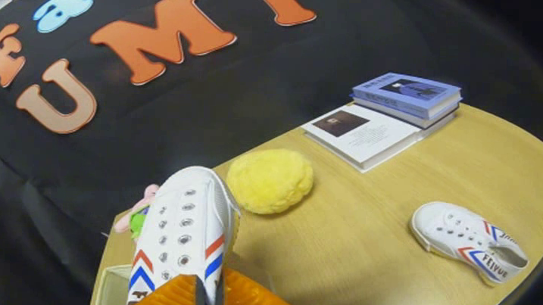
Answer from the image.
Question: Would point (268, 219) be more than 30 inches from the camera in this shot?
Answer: No

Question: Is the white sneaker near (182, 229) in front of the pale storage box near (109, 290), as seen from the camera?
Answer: Yes

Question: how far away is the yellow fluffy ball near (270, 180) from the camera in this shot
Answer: 16.3 inches

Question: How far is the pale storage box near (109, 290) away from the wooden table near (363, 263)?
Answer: 14.2 inches

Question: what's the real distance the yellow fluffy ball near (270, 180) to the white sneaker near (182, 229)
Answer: 10.8 inches

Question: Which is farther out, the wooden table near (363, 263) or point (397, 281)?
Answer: The wooden table near (363, 263)

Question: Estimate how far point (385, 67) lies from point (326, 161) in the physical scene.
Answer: 24.4 inches

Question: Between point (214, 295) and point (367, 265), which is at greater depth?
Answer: Point (367, 265)

